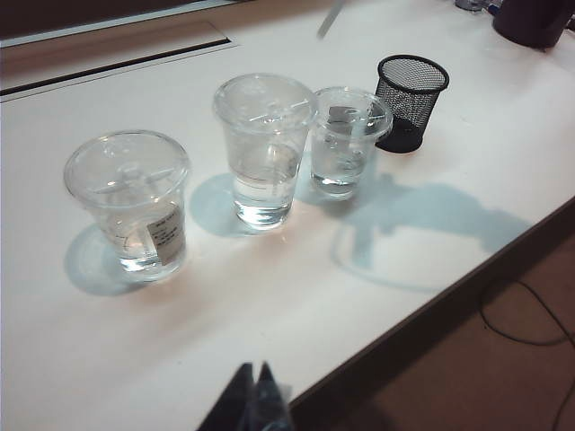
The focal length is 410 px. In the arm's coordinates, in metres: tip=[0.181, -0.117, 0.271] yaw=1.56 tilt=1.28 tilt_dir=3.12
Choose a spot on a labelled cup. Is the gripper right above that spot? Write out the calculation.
Labelled cup: pixel (127, 175)
Spot straight below the gripper: below the image
Gap right in the image: about -0.120 m
Gap up in the image: about 0.209 m
Image right, in the arm's axes = (cos(yaw), sin(yaw)) = (cos(1.56), sin(1.56)) = (0.011, 1.000)
Image up, in the arm's axes = (-sin(yaw), cos(yaw)) = (-1.000, 0.011)
Move = gap right * image right + gap up * image up = -0.120 * (0.011, 1.000) + 0.209 * (-1.000, 0.011) = (-0.210, -0.118) m
New position = tip + move = (0.181, -0.117) + (-0.210, -0.118) = (-0.029, -0.235) m
Distance to move = sqrt((-0.210)^2 + (-0.118)^2) = 0.241 m
Lined up (within 0.02 m)? 0.241 >= 0.02, so no
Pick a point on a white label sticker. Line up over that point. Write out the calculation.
White label sticker: pixel (166, 233)
Spot straight below the gripper: below the image
Gap right in the image: about -0.096 m
Gap up in the image: about 0.198 m
Image right, in the arm's axes = (cos(yaw), sin(yaw)) = (cos(1.56), sin(1.56)) = (0.011, 1.000)
Image up, in the arm's axes = (-sin(yaw), cos(yaw)) = (-1.000, 0.011)
Move = gap right * image right + gap up * image up = -0.096 * (0.011, 1.000) + 0.198 * (-1.000, 0.011) = (-0.199, -0.094) m
New position = tip + move = (0.181, -0.117) + (-0.199, -0.094) = (-0.018, -0.211) m
Distance to move = sqrt((-0.199)^2 + (-0.094)^2) = 0.220 m
Lined up to begin with (within 0.02 m)? 0.220 >= 0.02, so no
